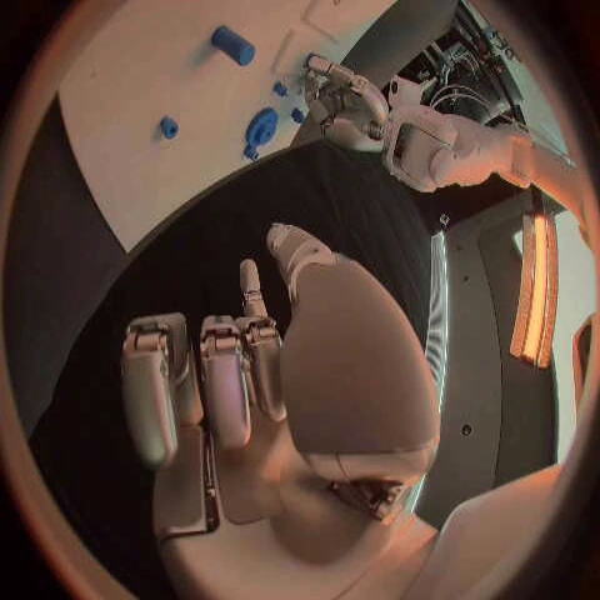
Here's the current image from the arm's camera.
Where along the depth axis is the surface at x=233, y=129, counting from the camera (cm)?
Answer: roughly 18.2 cm
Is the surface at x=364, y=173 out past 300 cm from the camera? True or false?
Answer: false
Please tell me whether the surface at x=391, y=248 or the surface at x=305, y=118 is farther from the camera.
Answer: the surface at x=391, y=248
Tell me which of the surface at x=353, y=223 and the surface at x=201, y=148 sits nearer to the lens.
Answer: the surface at x=201, y=148
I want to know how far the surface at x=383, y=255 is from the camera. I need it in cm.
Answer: roughly 113.5 cm
